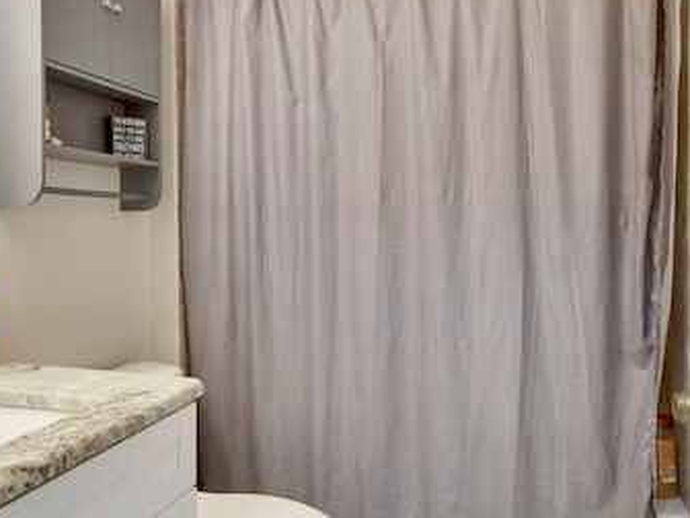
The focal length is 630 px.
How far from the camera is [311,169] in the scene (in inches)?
77.0

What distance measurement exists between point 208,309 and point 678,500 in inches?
59.6

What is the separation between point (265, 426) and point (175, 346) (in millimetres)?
406

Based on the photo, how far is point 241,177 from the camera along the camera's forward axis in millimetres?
2025

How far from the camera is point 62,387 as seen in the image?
1.16 metres

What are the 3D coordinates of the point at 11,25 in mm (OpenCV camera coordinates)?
(-750, -524, 1486)

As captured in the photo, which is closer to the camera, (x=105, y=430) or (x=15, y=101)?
(x=105, y=430)

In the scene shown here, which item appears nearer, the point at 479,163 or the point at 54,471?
the point at 54,471

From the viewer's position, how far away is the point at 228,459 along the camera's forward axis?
203 cm

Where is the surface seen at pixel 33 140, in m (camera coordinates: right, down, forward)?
(-0.70, -0.26, 1.47)

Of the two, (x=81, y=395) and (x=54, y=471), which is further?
(x=81, y=395)

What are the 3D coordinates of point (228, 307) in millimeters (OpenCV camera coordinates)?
(-367, 157, 2039)

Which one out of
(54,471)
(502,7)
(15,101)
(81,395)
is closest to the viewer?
(54,471)

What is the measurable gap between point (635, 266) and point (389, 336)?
72 cm

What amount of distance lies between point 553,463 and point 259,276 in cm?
104

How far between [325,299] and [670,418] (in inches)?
41.9

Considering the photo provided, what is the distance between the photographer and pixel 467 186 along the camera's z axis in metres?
1.83

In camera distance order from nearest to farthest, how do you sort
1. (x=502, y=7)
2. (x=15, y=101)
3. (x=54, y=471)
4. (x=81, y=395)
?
(x=54, y=471) < (x=81, y=395) < (x=15, y=101) < (x=502, y=7)

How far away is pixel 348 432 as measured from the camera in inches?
75.7

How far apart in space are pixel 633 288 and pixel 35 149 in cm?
152

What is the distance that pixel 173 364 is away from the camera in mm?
2111

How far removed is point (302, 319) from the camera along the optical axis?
197 centimetres

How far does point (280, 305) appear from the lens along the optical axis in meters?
1.99
